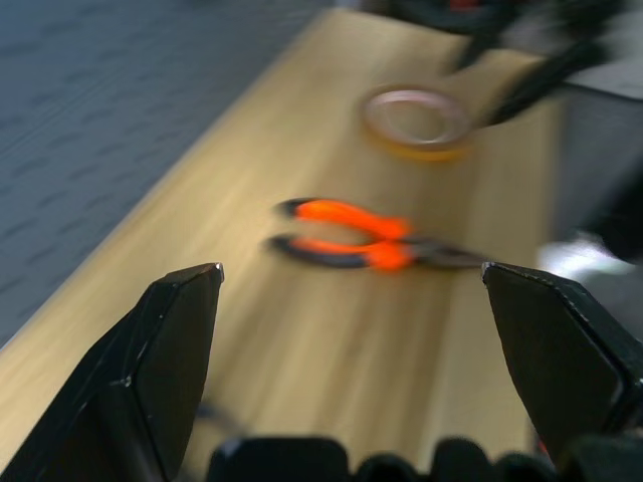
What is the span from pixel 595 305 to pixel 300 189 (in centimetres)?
25.5

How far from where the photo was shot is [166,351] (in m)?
0.070

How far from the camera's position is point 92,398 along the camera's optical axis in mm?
58

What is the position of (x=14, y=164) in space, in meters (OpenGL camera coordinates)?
(-0.152, 0.039, -0.194)

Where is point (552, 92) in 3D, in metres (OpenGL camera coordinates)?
(0.143, 0.094, -0.244)

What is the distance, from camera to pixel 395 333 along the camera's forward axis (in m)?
0.242

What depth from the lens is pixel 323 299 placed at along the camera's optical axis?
0.254 m

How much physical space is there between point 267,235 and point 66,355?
141mm

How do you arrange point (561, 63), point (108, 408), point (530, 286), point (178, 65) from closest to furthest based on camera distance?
1. point (108, 408)
2. point (530, 286)
3. point (561, 63)
4. point (178, 65)

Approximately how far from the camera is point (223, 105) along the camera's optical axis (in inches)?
13.60

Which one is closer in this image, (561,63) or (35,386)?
(35,386)

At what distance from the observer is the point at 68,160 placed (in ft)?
0.727

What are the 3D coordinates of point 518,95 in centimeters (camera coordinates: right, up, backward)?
(12.7, 9.5, -25.3)

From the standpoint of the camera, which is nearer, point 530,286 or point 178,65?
point 530,286

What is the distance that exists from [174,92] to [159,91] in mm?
17

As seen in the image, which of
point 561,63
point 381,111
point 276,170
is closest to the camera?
point 561,63

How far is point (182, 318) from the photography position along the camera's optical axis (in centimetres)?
7.6

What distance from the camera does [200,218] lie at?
290 mm

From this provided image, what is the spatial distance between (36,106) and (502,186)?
1.049 ft

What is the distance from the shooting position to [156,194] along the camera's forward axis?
301 mm

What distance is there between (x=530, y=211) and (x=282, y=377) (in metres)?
0.229

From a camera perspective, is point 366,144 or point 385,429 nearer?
point 385,429

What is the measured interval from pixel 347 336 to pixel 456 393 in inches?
2.70
